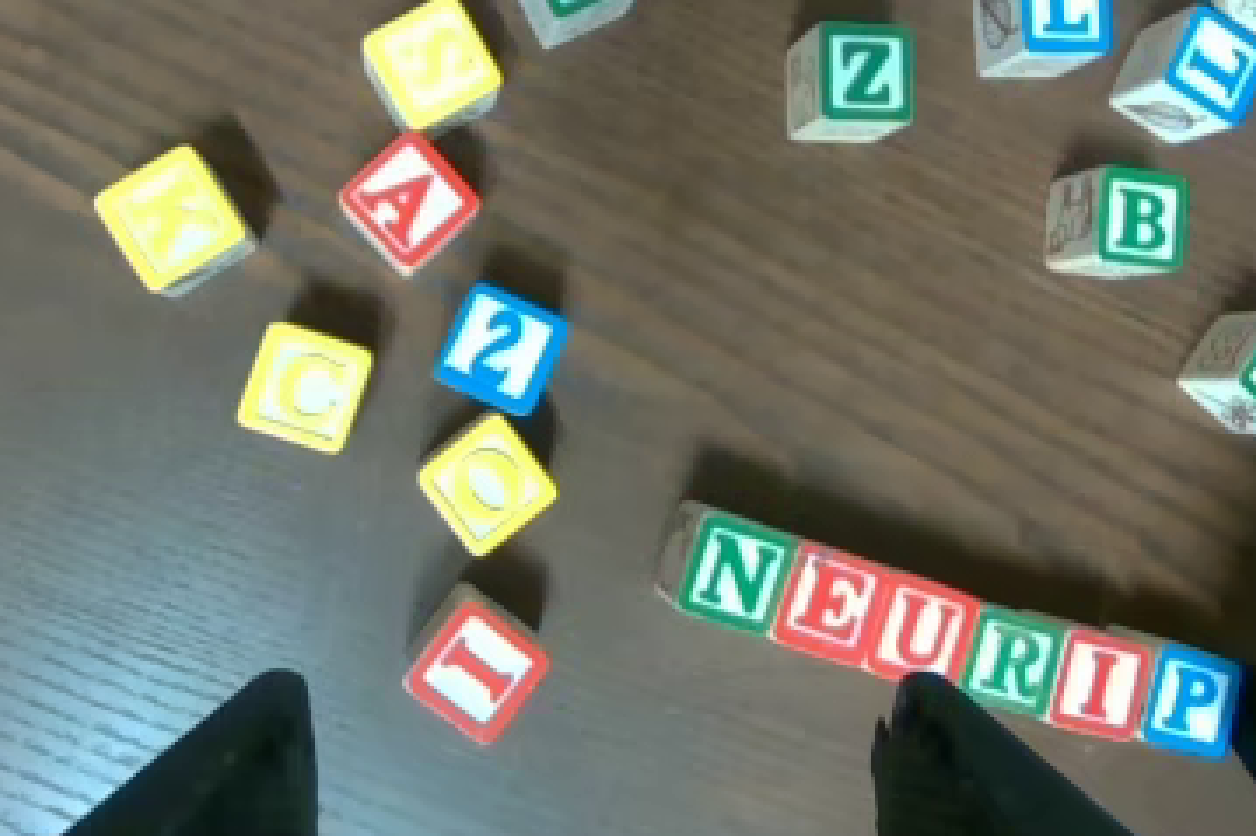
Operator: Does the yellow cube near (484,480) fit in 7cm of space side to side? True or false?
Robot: True.
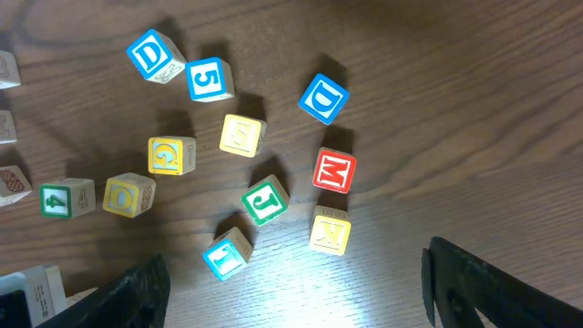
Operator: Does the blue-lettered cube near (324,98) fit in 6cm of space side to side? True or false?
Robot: True.
